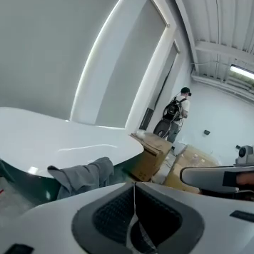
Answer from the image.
Pick the nearer of the cloth @ (83, 174) and the point at (117, 73).
The cloth @ (83, 174).

So how far away from us is the point at (202, 107) in this picture, in metres?
2.88 m.

How far back from the lens is the point at (168, 157), in metres?
2.51 m.

how far the cloth @ (83, 174) from the point at (202, 107)
Measure in metres.
3.66 m.

